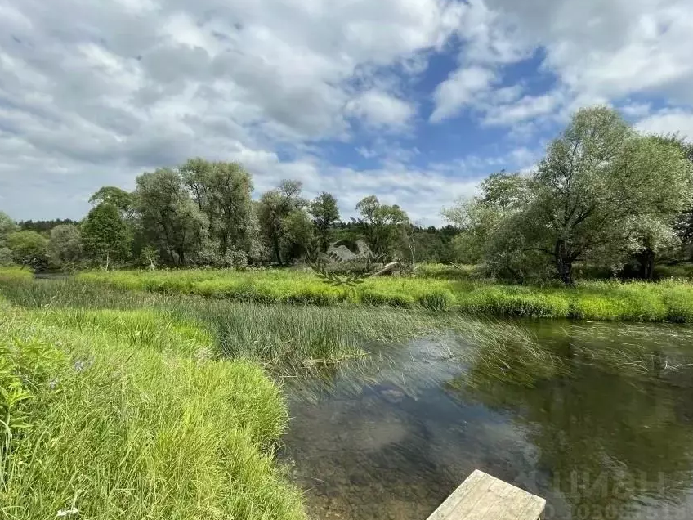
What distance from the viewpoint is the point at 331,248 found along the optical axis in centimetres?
4282

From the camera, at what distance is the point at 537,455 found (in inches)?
230

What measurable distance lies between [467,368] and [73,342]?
8.97m

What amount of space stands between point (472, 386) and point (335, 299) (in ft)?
33.9

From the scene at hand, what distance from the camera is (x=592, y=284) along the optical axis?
1971 cm

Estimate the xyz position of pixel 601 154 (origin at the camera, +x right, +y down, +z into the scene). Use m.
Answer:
(13.58, -5.62, 18.79)

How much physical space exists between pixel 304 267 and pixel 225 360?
2480 cm

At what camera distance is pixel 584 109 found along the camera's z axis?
19.0m

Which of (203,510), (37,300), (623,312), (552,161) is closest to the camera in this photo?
(203,510)

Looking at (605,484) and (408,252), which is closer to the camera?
(605,484)

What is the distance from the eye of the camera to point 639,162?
1803 cm

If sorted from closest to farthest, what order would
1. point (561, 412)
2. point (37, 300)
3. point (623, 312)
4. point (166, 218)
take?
point (561, 412) < point (37, 300) < point (623, 312) < point (166, 218)

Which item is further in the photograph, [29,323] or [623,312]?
[623,312]

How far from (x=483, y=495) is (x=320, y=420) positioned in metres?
3.13

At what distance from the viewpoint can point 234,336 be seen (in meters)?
9.61

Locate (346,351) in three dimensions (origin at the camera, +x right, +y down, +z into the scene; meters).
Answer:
(0.00, 2.74, 10.46)

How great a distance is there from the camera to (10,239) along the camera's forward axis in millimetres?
58963

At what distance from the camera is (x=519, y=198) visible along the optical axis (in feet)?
72.1

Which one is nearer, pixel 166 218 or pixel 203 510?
pixel 203 510

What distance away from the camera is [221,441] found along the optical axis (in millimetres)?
4046

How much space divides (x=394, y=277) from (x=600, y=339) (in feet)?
49.7

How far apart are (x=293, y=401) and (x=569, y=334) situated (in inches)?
433

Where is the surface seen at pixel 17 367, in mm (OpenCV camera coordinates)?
(-2849, 932, 3014)
